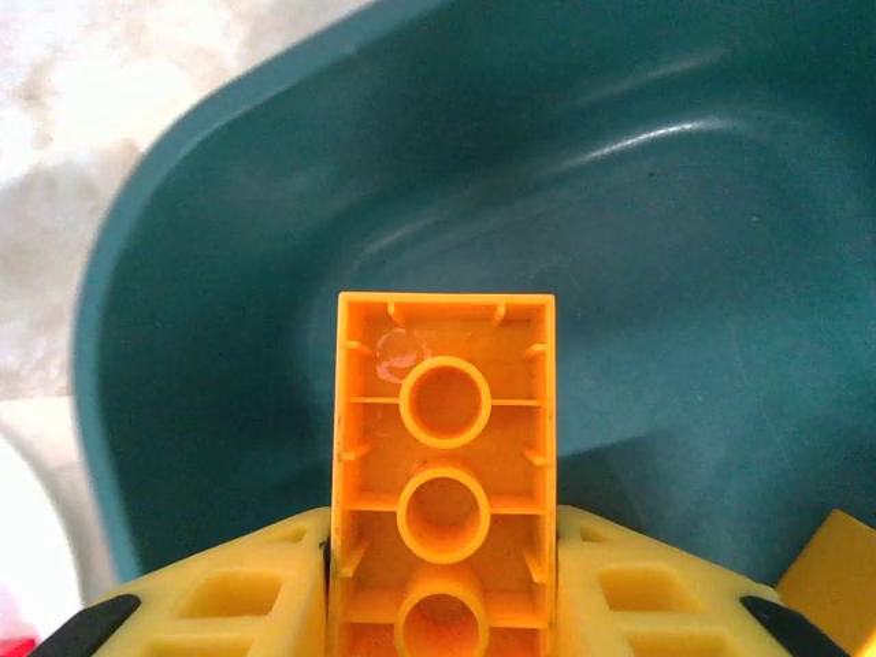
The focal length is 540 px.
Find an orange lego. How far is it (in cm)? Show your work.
Location: (445, 482)
Edge pixels: (334, 474), (555, 474)
Apparent size = 555 - 334 = 221 px
True size: about 3.2 cm
Depth = focal length * true size / apparent size = 540 * 3.2 / 221 = 7.8 cm
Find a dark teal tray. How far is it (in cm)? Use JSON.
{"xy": [659, 164], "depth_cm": 12.2}
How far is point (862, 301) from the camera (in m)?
0.115
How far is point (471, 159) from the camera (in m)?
0.118
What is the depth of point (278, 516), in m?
0.124
